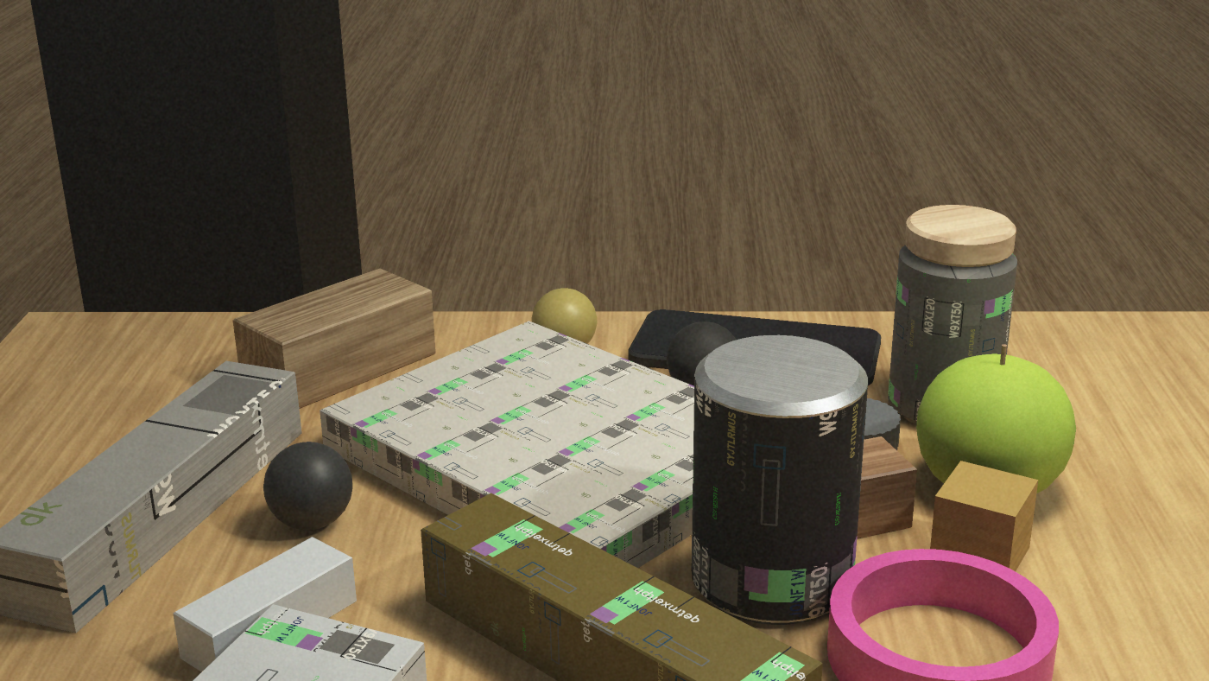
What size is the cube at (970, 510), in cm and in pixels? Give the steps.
True span ≈ 4.7 cm
Endpoints: (934, 502), (1031, 526)
Span in the image = √((1031 - 934)² + (526 - 502)²) = 100 px
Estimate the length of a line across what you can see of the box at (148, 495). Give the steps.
True span ≈ 5.7 cm
Endpoints: (107, 448), (184, 536)
Span in the image = √((184 - 107)² + (536 - 448)²) = 117 px
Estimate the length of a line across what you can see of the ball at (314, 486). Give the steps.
True span ≈ 4.1 cm
Endpoints: (263, 486), (351, 486)
Span in the image = 351 - 263 = 88 px
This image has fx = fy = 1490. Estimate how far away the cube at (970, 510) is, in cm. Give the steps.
Distance from the camera = focal length · true span / span in the image = 1490 · 4.7 / 100 = 70.0 cm
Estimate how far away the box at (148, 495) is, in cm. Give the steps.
Distance from the camera = focal length · true span / span in the image = 1490 · 5.7 / 117 = 72.6 cm
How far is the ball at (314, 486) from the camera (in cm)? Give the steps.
Distance from the camera = focal length · true span / span in the image = 1490 · 4.1 / 88 = 69.4 cm
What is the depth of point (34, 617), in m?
0.659
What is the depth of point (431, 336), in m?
0.902
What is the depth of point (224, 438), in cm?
74.6
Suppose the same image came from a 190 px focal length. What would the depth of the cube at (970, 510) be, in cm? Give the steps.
Distance from the camera = focal length · true span / span in the image = 190 · 4.7 / 100 = 8.9 cm
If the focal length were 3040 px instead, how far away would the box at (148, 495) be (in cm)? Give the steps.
Distance from the camera = focal length · true span / span in the image = 3040 · 5.7 / 117 = 148.1 cm
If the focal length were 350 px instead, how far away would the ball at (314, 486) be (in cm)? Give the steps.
Distance from the camera = focal length · true span / span in the image = 350 · 4.1 / 88 = 16.3 cm
